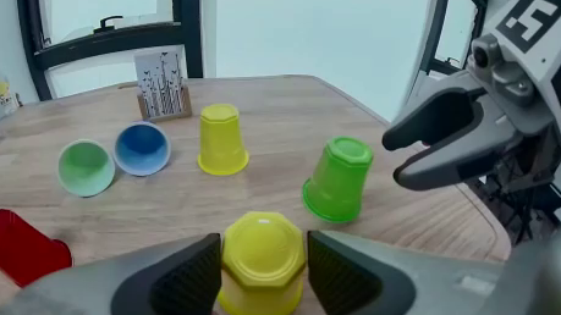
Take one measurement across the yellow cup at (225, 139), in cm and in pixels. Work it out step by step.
True size ≈ 5.1 cm
Opposite edges: (201, 139), (241, 139)
Size in pixels = 241 - 201 = 40 px
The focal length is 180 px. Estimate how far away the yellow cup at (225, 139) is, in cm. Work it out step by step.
Distance from the camera = focal length · true size / size in pixels = 180 · 5.1 / 40 = 22.9 cm
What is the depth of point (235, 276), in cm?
9.4
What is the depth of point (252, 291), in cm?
9.1
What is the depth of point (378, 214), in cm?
19.4
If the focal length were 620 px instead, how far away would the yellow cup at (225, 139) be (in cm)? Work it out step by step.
Distance from the camera = focal length · true size / size in pixels = 620 · 5.1 / 40 = 79.0 cm
